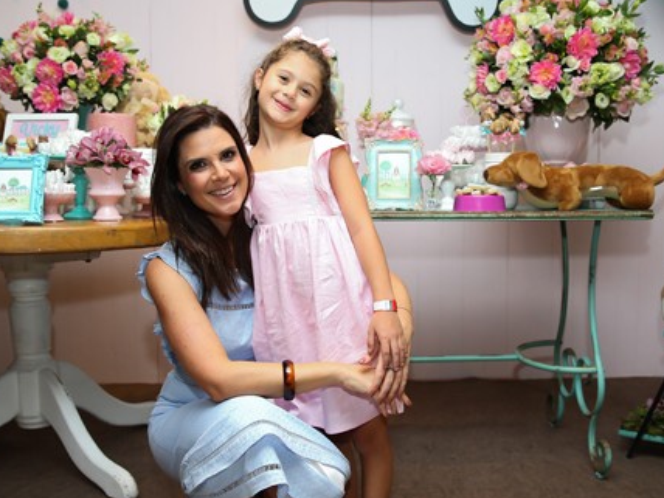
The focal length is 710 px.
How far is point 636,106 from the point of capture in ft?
10.5

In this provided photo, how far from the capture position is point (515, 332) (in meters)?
3.26

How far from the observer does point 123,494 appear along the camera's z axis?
6.70 feet

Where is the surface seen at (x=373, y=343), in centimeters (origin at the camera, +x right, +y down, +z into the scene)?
(9, 20, 148)

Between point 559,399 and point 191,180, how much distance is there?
1.78m

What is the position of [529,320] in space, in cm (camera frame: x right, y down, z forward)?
(90, 33, 327)

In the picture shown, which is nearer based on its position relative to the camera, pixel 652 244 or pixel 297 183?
pixel 297 183

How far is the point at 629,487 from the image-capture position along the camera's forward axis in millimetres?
2168

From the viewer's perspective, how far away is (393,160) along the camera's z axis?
2.37 meters

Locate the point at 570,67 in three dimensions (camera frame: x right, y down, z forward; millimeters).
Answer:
(761, -580, 2315)

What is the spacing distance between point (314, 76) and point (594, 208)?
1186 millimetres

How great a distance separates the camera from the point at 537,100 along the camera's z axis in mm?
2401

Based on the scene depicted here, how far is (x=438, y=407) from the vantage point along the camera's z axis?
2.92 metres

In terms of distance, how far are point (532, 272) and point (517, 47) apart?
48.6 inches

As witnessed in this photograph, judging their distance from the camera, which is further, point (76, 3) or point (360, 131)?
point (76, 3)

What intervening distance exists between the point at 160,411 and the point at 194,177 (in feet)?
1.84

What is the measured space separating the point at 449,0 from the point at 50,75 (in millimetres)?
1657

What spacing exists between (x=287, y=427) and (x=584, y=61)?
5.21 feet

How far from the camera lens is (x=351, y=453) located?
1.81 m

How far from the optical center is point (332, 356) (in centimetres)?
158

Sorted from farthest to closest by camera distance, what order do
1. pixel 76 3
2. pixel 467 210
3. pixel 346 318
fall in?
pixel 76 3 → pixel 467 210 → pixel 346 318

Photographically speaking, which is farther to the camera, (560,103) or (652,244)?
(652,244)

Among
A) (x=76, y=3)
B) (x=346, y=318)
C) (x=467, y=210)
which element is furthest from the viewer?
(x=76, y=3)
